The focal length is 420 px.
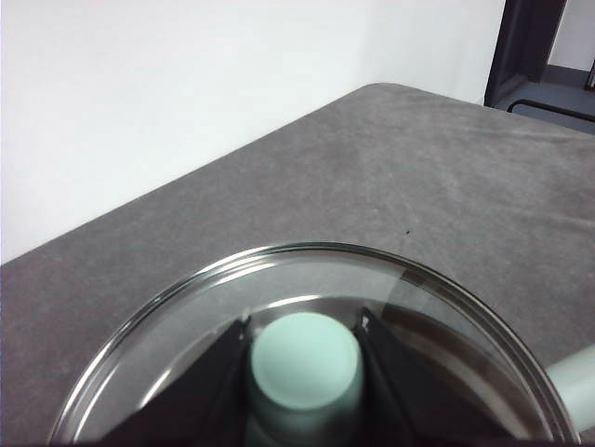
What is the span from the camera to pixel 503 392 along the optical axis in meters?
0.15

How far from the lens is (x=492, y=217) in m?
0.48

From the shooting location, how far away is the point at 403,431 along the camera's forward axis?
0.08 m

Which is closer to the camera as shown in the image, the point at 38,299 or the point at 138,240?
the point at 38,299

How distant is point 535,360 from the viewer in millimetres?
143

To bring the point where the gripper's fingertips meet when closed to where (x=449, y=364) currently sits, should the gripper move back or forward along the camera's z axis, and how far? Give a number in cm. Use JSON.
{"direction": "forward", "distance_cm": 3.6}

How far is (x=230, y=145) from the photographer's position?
60.0 cm

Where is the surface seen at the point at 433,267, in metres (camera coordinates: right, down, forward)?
(0.127, 0.043, 0.417)

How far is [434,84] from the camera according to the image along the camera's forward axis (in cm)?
101.1

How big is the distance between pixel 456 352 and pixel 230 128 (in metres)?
0.49

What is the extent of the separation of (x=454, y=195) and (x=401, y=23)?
447 millimetres

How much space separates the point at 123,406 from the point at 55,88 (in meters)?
0.36

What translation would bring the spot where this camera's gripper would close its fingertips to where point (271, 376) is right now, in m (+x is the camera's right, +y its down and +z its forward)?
(-0.008, 0.005, -0.028)

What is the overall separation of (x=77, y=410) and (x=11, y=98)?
352 millimetres

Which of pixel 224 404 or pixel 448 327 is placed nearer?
pixel 224 404

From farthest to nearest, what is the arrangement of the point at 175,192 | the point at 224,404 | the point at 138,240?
the point at 175,192 → the point at 138,240 → the point at 224,404

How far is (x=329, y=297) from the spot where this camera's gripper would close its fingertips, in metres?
0.06

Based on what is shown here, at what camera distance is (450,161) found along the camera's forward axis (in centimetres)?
57.4

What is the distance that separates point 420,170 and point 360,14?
31.8 centimetres

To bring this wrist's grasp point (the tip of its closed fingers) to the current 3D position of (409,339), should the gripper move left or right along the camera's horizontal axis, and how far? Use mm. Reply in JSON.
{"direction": "right", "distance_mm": 40}

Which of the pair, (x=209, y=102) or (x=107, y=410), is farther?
(x=209, y=102)

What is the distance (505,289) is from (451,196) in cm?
15.1

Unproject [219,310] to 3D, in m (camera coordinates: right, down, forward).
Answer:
(-0.035, 0.036, 0.174)

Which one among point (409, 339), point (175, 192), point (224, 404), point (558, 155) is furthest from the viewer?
point (558, 155)

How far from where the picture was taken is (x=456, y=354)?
0.16 metres

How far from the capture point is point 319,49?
66.0cm

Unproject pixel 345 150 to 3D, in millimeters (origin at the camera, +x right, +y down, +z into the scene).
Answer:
(59, -106, 605)
